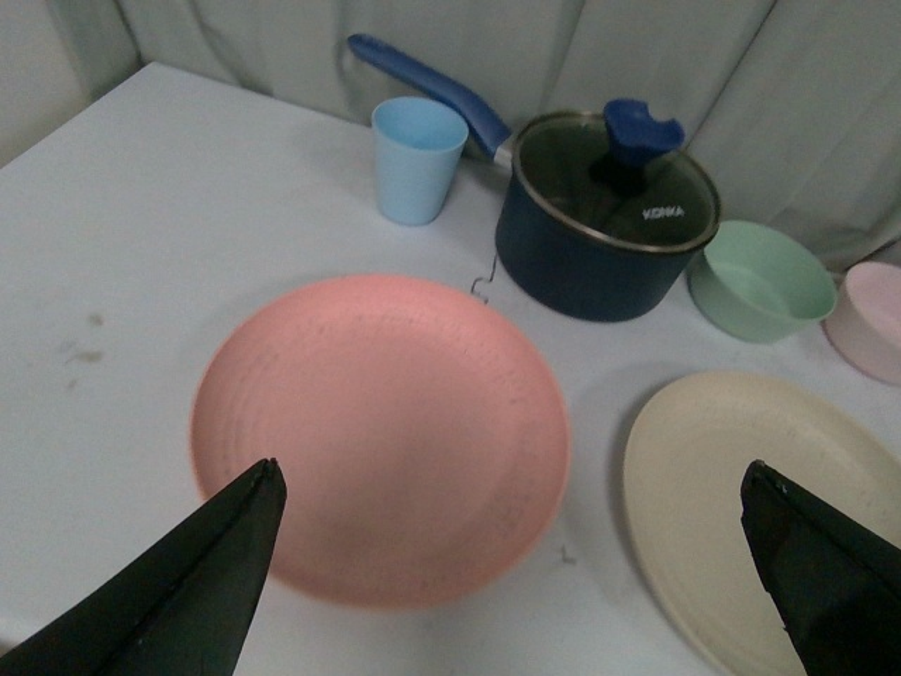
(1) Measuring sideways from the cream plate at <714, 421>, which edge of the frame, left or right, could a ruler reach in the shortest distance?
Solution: right
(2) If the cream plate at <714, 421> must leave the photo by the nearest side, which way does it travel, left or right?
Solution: right
